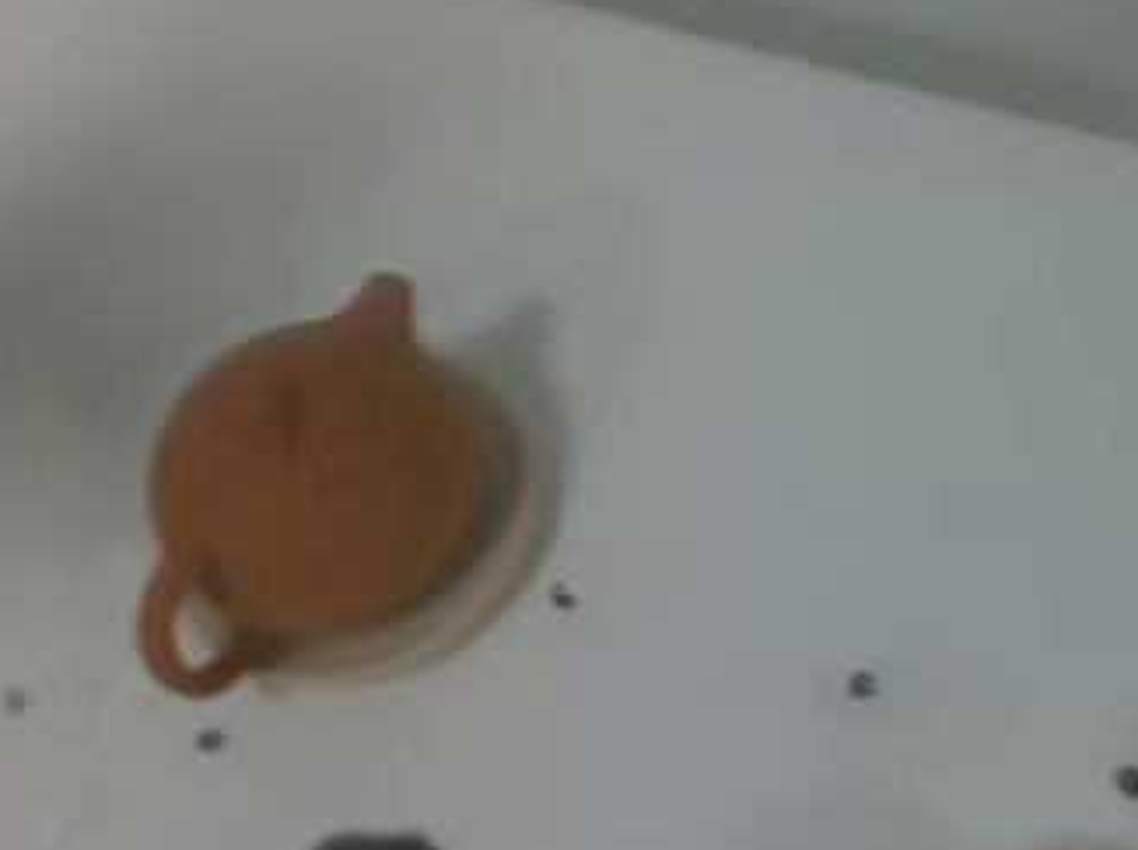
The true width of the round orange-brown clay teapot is 8.9 cm.
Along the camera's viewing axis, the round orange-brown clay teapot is 56.8 cm out.
